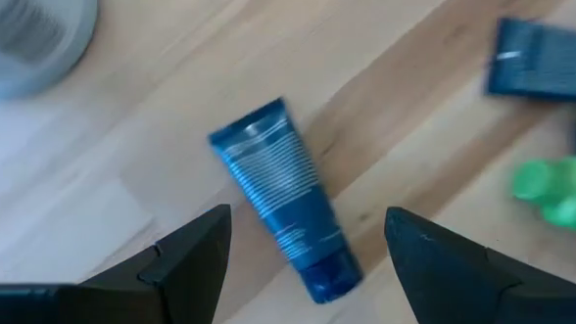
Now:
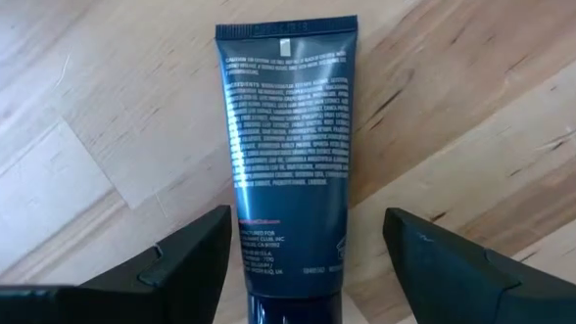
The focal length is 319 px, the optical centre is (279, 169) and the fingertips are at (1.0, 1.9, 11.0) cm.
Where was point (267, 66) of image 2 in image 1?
[246, 145]
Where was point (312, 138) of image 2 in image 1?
[289, 172]
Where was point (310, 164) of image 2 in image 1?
[296, 185]
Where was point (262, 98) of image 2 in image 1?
[252, 163]
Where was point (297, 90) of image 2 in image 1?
[269, 151]
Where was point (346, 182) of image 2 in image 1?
[322, 187]
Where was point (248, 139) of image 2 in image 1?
[257, 188]
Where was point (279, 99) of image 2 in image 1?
[262, 160]
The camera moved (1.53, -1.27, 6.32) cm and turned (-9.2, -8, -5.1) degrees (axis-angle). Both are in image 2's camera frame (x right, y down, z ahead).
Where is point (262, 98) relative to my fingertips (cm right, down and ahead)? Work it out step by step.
Match in image 1: (252, 163)
Lens distortion: small
Without the rotation = (252, 163) rotated by (9.2, 8, 5.1) degrees = (300, 111)
Disparity in x = 300 - 262 = 38 px
Pixels from centre = 300 - 279 = 21 px
Depth = (focal length · move right - pixels from centre · move ahead) / disparity = (319 · 1.53 - 21 · 6.32) / 38 = (488.07 - 132.72) / 38 = 355.35 / 38 = 9.4 cm
Right of the camera = (x - centre x) · depth / focal length = (262 - 279) · 9.4 / 319 = -0.5 cm
Down from the camera = (y - centre y) · depth / focal length = (98 - 169) · 9.4 / 319 = -2.1 cm
Offset = (right, down, depth) - fingertips = (-0.5, -2.1, 9.4) - (1.0, 1.9, 11.0) = (-1.5, -4.0, -1.6) cm
If I closed now, would that point be between the fingertips? no
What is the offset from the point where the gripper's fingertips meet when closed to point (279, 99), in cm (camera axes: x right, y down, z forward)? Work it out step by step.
Match in image 1: (262, 160)
Lens distortion: small
Without the rotation = (262, 160) rotated by (9.2, 8, 5.1) degrees = (310, 108)
Disparity in x = 310 - 279 = 31 px
Pixels from centre = 310 - 279 = 31 px
Depth = (focal length · move right - pixels from centre · move ahead) / disparity = (319 · 1.53 - 31 · 6.32) / 31 = (488.07 - 195.92) / 31 = 292.15 / 31 = 9.4 cm
Right of the camera = (x - centre x) · depth / focal length = (279 - 279) · 9.4 / 319 = 0.0 cm
Down from the camera = (y - centre y) · depth / focal length = (99 - 169) · 9.4 / 319 = -2.1 cm
Offset = (right, down, depth) - fingertips = (0.0, -2.1, 9.4) - (1.0, 1.9, 11.0) = (-1.0, -4.0, -1.6) cm
If I closed now, would that point be between the fingertips? no
